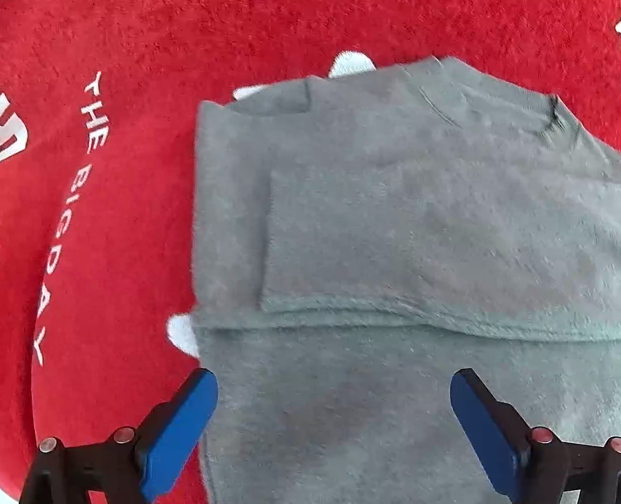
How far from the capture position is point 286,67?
0.23 meters

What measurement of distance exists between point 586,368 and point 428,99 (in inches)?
9.62

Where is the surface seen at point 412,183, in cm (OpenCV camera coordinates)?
(6.4, -4.5, 18.3)

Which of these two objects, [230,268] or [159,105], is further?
[159,105]

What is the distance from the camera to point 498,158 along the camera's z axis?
0.20m

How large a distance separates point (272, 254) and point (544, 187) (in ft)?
0.72

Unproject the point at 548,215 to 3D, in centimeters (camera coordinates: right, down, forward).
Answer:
(18.2, -3.4, 18.1)

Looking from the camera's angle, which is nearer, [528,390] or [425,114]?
[528,390]

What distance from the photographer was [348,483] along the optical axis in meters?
0.13

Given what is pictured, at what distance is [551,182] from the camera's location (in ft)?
0.64

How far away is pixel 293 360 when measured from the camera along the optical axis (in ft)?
0.49

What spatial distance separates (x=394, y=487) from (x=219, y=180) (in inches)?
8.33

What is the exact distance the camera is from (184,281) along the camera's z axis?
0.599 ft

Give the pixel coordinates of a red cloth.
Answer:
(232, 22)

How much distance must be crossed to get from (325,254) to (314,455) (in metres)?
0.11

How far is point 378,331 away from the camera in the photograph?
0.506 ft

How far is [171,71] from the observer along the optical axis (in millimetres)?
220
